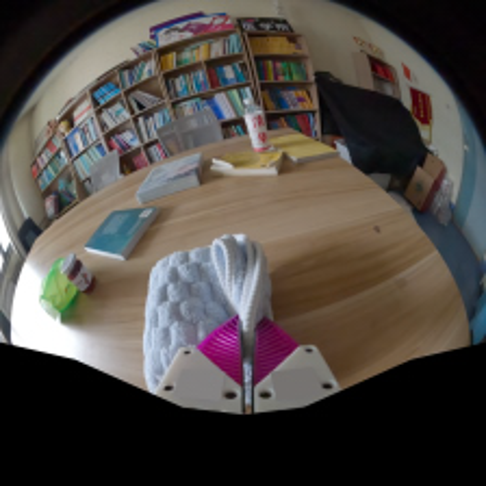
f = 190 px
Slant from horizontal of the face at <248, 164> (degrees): 2
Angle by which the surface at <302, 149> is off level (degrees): 1
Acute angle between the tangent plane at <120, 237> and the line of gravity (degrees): 89
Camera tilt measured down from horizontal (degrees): 45
